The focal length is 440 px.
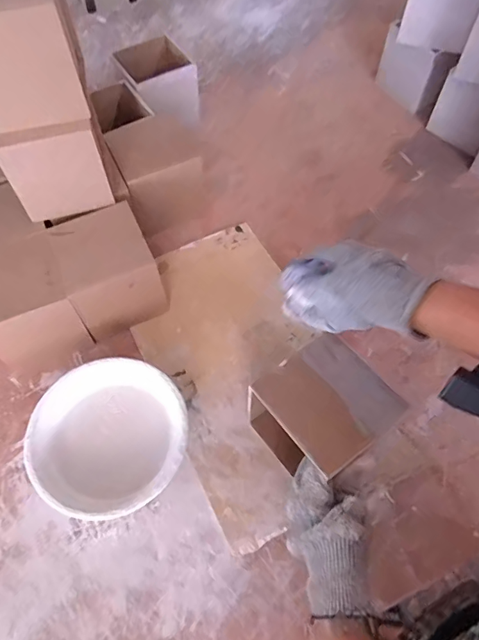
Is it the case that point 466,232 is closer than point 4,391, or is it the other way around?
point 4,391

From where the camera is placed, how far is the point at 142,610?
42.5cm

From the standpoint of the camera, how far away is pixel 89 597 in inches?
16.86

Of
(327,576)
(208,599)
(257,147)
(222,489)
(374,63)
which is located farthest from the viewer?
(374,63)

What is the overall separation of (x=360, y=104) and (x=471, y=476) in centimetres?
68.5

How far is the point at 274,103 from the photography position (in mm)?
869

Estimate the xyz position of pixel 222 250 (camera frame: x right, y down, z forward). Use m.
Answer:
(-0.027, -0.103, 0.657)

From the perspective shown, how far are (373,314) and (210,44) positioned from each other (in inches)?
31.86

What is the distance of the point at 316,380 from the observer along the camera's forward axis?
43.1 cm

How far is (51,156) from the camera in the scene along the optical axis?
0.482 meters

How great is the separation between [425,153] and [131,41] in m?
0.678

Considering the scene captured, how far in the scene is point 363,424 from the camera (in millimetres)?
409

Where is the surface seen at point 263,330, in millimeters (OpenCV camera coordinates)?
(30, 15, 582)

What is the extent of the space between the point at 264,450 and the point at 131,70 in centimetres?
68.7

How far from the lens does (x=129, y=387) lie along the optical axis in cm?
50.5

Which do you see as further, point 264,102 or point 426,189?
point 264,102

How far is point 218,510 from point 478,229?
58.0cm

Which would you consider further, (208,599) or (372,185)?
(372,185)

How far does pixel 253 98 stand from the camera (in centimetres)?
86.9

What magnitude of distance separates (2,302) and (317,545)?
0.412m

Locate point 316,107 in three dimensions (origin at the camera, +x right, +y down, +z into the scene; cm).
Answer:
(14.5, -40.7, 86.6)

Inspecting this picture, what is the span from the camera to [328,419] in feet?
1.347

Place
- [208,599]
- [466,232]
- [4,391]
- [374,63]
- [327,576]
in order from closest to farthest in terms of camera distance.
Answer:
1. [327,576]
2. [208,599]
3. [4,391]
4. [466,232]
5. [374,63]
